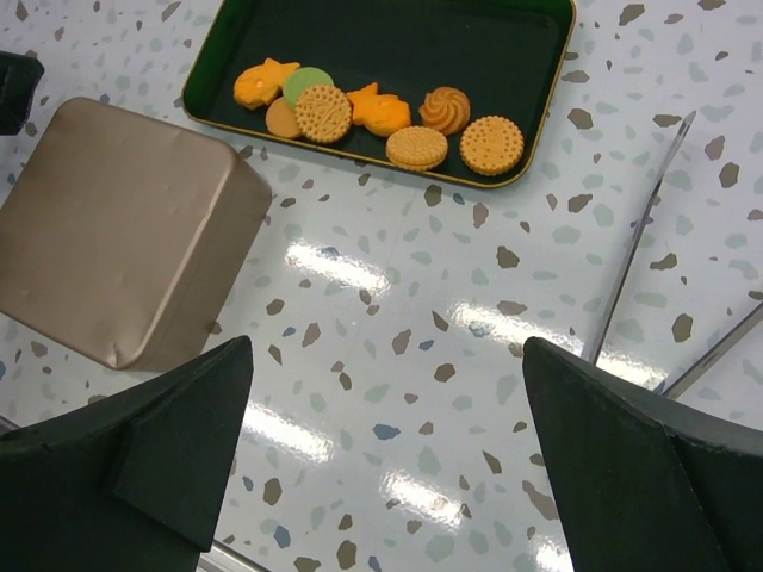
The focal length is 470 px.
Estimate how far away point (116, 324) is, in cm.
32.9
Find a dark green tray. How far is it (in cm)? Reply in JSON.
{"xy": [496, 50], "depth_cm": 39.1}
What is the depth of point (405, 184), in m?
0.38
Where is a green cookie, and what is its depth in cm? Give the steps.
Location: (303, 78)
Opposite edges: (284, 95), (324, 72)
Apparent size = sqrt((324 - 284)^2 + (95 - 72)^2) = 46 px
Actual size: about 4.1 cm
Distance = focal length * actual size / apparent size = 470 * 4.1 / 46 = 41.9 cm
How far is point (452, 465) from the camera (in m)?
0.33
